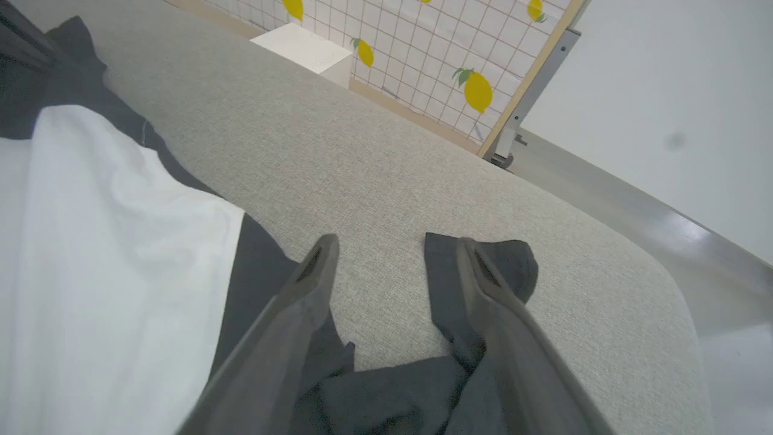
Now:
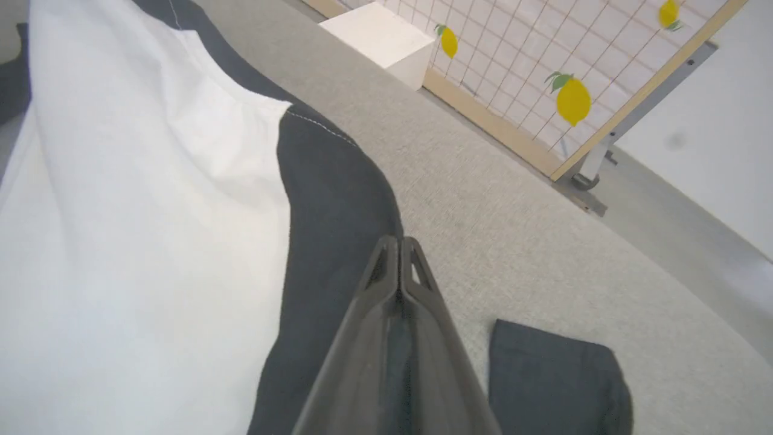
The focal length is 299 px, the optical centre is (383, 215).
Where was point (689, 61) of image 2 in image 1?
[562, 48]
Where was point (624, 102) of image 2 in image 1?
[517, 86]
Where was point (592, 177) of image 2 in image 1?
[506, 155]
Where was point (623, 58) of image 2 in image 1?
[509, 50]
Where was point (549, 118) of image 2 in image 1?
[462, 109]
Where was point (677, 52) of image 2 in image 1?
[548, 40]
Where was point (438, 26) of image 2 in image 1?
[353, 40]
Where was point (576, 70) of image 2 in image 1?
[475, 65]
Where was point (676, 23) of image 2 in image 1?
[542, 16]
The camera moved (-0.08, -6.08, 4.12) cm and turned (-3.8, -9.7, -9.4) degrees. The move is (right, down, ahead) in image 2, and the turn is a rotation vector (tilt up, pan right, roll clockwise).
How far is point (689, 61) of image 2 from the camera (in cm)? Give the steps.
Same point in image 1: (562, 48)
Lens distortion: too large to triangulate
Depth by eye ≈ 60.6 cm
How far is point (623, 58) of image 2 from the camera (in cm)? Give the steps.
Same point in image 1: (509, 50)
Lens distortion: too large to triangulate
Depth by eye ≈ 55.2 cm
